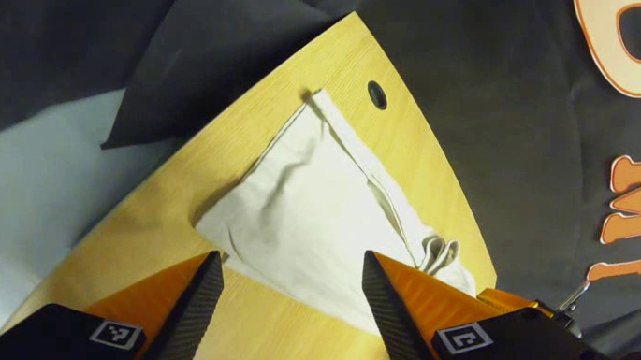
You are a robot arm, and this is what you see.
viewer distance to the spot at 168,279: 11.6 cm
distance from camera to the spot at 183,191: 22.5 cm
the spot at 382,278 z-depth: 13.1 cm
range to the spot at 315,358: 27.8 cm
straight-line distance the spot at 202,280 to the spot at 282,164: 19.4 cm
Distance (the spot at 212,177, the spot at 168,279): 14.4 cm
